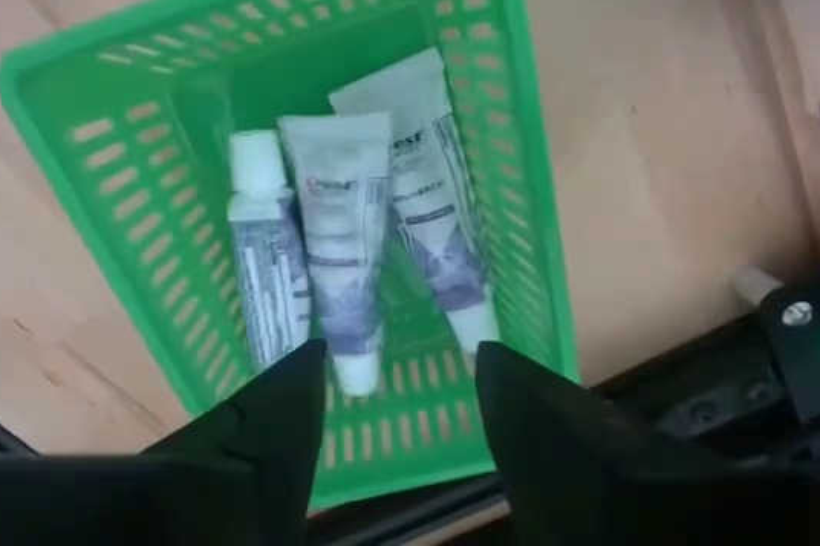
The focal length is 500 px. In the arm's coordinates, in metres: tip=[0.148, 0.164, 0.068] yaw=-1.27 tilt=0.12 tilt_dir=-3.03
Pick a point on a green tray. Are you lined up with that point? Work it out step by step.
Green tray: pixel (522, 225)
Where the gripper would land: (401, 240)
Error right in the picture ≈ 0.030 m
Error up in the picture ≈ 0.016 m
Picture right, in the arm's axes = (cos(yaw), sin(yaw)) = (cos(-1.27), sin(-1.27)) = (0.296, -0.955)
Picture up, in the arm's axes = (-sin(yaw), cos(yaw)) = (0.955, 0.296)
Move = error right * picture right + error up * picture up = 0.030 * (0.296, -0.955) + 0.016 * (0.955, 0.296) = (0.024, -0.024) m
Goal = tip + move = (0.148, 0.164) + (0.024, -0.024) = (0.172, 0.140) m
Distance to move = sqrt(0.024^2 + (-0.024)^2) = 0.034 m
Lined up (within 0.02 m)? 0.034 >= 0.02, so no
